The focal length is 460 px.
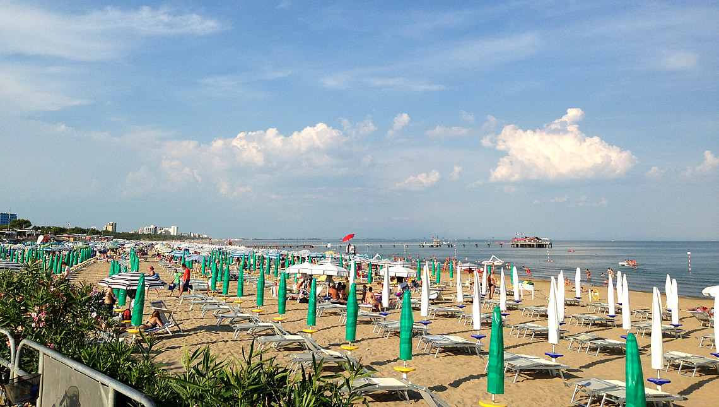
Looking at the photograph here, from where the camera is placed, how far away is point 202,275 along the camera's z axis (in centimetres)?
2988

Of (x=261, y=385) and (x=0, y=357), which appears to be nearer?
(x=261, y=385)

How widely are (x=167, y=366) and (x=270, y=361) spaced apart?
21.4ft

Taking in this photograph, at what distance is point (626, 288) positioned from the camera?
12883mm

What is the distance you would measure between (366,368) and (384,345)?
213 centimetres

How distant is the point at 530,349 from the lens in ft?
37.8

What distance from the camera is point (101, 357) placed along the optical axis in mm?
4371

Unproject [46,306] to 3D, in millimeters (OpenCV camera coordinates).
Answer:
(-3476, 1141, 5109)

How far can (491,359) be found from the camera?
260 inches

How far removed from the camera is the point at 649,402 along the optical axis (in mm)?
7523

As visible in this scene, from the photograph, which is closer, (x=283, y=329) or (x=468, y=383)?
(x=468, y=383)

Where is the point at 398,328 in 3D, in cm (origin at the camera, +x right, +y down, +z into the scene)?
(105, 331, 1222)

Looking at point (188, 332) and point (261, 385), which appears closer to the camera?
point (261, 385)

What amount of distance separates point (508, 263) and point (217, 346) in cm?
5612

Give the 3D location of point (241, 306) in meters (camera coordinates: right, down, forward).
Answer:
(-4.46, 3.89, 17.44)

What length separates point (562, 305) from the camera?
12750 mm

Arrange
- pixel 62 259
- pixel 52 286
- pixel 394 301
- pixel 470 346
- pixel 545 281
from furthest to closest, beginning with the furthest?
pixel 545 281 > pixel 62 259 > pixel 394 301 > pixel 470 346 > pixel 52 286

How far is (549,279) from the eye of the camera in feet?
122

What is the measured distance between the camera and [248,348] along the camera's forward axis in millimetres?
10391

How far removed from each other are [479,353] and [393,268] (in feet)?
31.9

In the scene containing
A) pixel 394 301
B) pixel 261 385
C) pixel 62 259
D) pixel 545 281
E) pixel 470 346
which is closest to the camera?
pixel 261 385

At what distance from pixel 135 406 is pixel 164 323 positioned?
9504 millimetres

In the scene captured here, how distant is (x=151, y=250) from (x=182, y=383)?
258 ft
